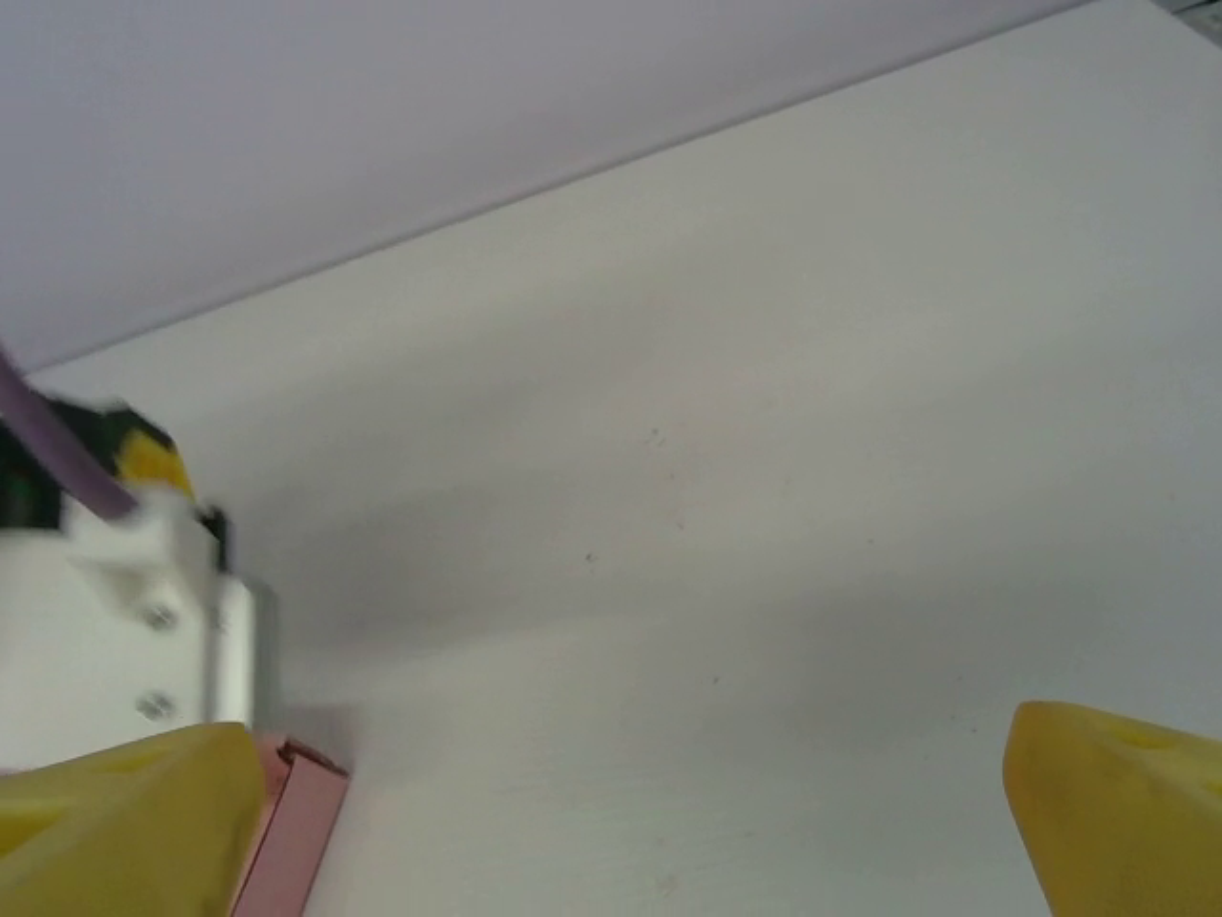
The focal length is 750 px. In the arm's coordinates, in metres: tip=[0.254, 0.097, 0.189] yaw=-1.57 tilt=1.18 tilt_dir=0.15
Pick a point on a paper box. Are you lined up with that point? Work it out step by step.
Paper box: pixel (291, 826)
Spot straight below the gripper: below the picture
Offset right in the picture ≈ -0.188 m
Offset up in the picture ≈ 0.041 m
Picture right, in the arm's axes = (cos(yaw), sin(yaw)) = (cos(-1.57), sin(-1.57)) = (0.001, -1.000)
Picture up, in the arm's axes = (-sin(yaw), cos(yaw)) = (1.000, 0.001)
Move = offset right × picture right + offset up × picture up = -0.188 × (0.001, -1.000) + 0.041 × (1.000, 0.001) = (0.041, 0.188) m
Goal = tip + move = (0.254, 0.097) + (0.041, 0.188) = (0.295, 0.285) m
Distance to move = √(0.041² + 0.188²) = 0.192 m
Lined up (within 0.02 m)? 0.192 ≥ 0.02, so no
